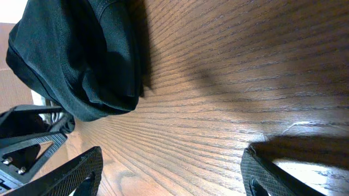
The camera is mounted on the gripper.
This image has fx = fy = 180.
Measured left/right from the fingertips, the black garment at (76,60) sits 3.1 inches left.
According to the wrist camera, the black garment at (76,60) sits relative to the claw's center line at 1.6 inches up.
